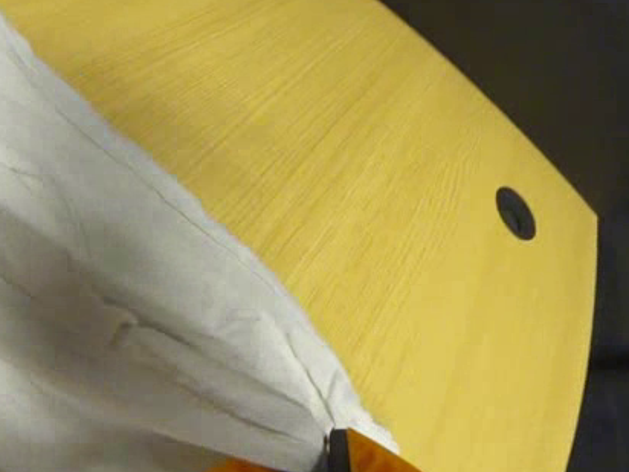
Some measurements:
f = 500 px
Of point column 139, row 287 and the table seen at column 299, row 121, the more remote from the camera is the table seen at column 299, row 121.
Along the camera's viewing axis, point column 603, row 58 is 37.0 cm out.
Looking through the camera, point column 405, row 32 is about 44.5 cm away.
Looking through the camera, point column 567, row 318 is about 39.5 cm away.
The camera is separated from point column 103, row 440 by 14.5 cm.
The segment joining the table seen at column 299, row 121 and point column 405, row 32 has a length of 22.8 cm.
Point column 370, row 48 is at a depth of 39.5 cm.
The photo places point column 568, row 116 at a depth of 45.3 cm.
